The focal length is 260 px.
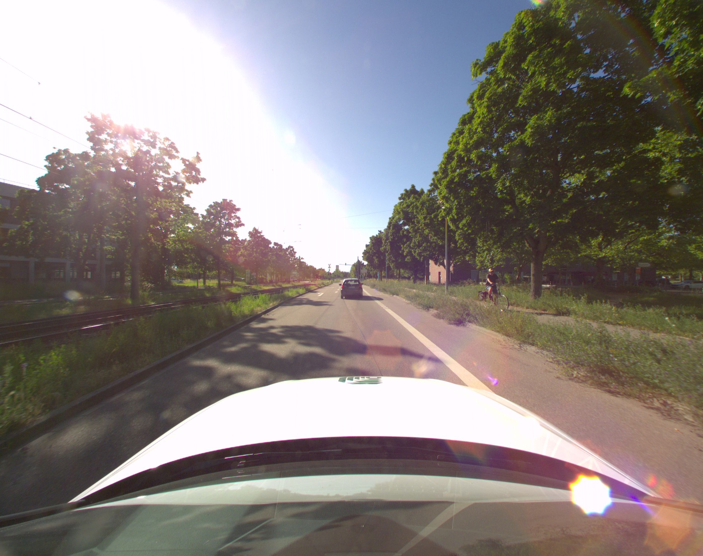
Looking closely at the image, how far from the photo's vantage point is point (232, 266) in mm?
59248

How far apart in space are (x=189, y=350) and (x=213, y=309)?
3664mm

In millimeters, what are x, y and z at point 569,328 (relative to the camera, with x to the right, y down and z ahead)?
(3974, 950, 4910)

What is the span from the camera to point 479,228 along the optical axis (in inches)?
537

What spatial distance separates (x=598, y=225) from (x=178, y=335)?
17.2m

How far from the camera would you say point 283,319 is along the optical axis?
10065 mm

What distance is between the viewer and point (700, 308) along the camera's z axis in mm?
12392

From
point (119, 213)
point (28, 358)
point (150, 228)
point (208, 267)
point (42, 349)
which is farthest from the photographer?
point (208, 267)

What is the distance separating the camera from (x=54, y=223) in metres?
25.4

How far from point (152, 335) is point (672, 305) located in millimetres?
22356

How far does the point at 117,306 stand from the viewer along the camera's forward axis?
1471 cm

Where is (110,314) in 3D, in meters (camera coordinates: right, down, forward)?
(-12.17, 1.85, 13.02)

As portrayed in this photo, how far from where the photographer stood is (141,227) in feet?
56.6

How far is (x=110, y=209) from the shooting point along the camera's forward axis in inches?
613

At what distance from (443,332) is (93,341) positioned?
7.83m

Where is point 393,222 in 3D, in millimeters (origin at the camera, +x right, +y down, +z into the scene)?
(4897, -6975, 34657)

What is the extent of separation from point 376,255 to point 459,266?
70.6 ft

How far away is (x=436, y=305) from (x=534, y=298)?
5.01 m

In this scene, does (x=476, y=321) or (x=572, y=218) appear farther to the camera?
(x=572, y=218)

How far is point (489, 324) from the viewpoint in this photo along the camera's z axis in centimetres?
676

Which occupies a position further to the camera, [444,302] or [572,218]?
[572,218]

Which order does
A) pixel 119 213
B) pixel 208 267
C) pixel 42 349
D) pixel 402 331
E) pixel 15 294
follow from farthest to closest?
pixel 208 267 > pixel 15 294 > pixel 119 213 > pixel 402 331 > pixel 42 349

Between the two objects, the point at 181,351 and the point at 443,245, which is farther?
the point at 443,245
